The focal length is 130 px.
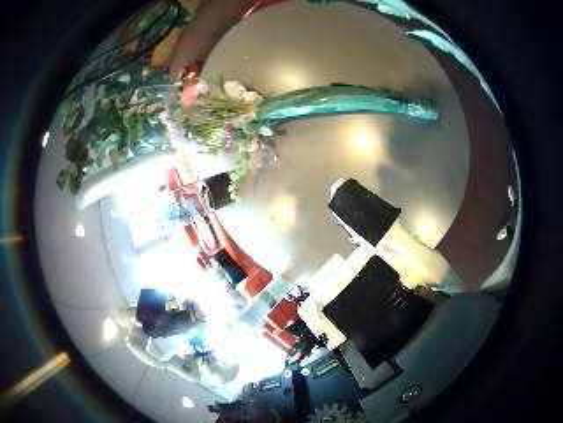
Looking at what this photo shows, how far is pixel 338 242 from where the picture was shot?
262mm

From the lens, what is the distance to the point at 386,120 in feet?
0.42

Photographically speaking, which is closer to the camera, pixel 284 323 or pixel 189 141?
pixel 189 141

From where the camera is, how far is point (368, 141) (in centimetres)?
16.0

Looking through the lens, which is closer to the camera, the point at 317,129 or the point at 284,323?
the point at 317,129

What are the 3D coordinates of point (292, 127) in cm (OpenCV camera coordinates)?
(2.9, -15.3, 22.9)

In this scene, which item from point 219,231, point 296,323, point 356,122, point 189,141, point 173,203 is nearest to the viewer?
point 356,122

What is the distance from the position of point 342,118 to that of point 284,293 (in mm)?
648

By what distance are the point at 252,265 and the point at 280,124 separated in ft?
4.28

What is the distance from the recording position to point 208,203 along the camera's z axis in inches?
16.36

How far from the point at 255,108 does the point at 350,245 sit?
315mm

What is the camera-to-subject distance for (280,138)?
255mm

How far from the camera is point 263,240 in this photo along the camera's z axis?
0.45 m

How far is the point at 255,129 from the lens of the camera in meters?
0.21

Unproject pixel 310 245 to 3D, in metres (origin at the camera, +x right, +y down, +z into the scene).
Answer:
(0.082, 0.093, 0.317)

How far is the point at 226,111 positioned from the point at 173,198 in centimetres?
27.2

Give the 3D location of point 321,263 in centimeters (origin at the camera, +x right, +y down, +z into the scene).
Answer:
(11.2, 14.1, 31.6)

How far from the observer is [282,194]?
0.31m

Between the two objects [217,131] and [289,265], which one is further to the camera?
[289,265]

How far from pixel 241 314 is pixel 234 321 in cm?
4.1

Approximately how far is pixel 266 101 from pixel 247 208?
1.050 feet

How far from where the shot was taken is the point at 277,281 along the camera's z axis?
569 mm

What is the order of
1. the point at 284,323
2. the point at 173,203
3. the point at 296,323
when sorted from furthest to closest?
1. the point at 284,323
2. the point at 296,323
3. the point at 173,203
